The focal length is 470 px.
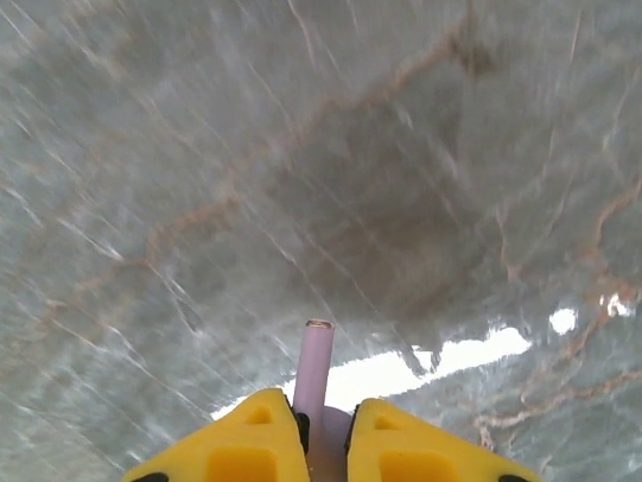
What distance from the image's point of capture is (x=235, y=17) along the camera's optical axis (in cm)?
10.6

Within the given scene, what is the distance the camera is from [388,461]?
68 mm

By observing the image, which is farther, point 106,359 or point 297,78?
point 106,359

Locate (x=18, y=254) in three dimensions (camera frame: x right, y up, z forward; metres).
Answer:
(-0.084, -0.004, 0.129)

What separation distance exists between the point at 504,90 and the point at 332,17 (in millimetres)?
41

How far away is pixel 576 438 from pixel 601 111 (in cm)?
8.2

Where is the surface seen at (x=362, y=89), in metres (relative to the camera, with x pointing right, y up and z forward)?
(0.009, 0.034, 0.105)

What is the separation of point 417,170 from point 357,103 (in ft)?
0.067

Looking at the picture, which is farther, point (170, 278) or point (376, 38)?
point (170, 278)

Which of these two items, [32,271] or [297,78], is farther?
[32,271]

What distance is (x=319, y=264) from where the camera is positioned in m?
0.117

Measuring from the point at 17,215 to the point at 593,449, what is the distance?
166mm

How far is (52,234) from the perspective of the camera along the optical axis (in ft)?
0.415

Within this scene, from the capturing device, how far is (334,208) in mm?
113

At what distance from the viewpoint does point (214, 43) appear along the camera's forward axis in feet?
0.354

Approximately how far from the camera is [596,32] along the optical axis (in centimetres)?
9.6

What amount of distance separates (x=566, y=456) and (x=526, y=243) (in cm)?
6.0

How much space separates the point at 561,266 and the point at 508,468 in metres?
0.060

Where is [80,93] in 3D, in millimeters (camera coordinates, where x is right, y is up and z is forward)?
(-59, 36, 116)

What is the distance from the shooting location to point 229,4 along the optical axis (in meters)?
0.105

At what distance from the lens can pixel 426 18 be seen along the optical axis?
3.93 inches
